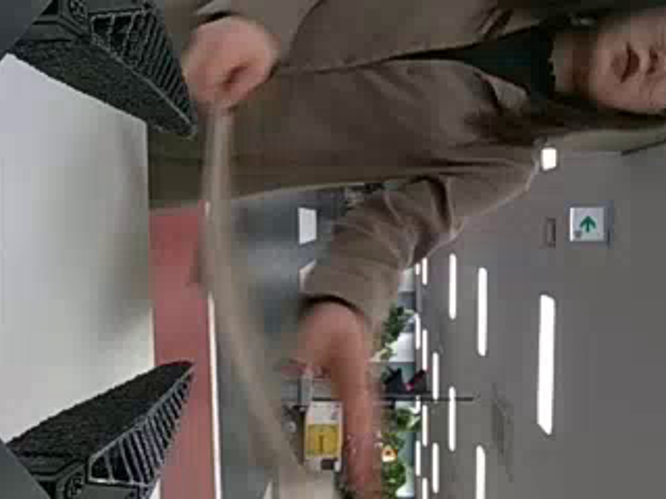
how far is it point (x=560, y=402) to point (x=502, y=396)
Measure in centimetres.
Estimated: 169 centimeters.
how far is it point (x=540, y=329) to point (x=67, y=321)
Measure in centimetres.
Estimated: 438 centimeters.
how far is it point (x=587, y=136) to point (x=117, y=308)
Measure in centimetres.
Estimated: 242 centimeters.
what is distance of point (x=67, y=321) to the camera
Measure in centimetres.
Close to 43 centimeters.
